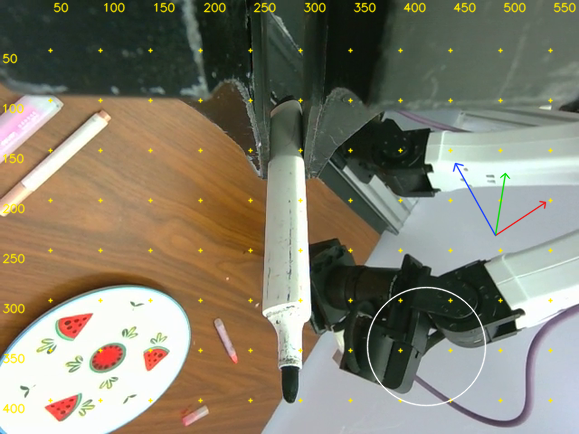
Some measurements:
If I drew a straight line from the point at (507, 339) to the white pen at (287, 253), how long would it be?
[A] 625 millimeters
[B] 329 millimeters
[A]

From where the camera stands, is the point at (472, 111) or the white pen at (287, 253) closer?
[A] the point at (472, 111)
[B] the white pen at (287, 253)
[B]

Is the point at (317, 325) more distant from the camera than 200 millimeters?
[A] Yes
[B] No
[A]

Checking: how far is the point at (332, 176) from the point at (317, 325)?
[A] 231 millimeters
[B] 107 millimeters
[A]

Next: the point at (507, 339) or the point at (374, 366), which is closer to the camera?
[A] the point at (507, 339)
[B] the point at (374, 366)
[B]

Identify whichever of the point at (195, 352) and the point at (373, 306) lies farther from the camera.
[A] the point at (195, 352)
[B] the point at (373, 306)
[A]

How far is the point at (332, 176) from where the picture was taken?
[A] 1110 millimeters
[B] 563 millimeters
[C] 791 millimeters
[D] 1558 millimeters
[B]

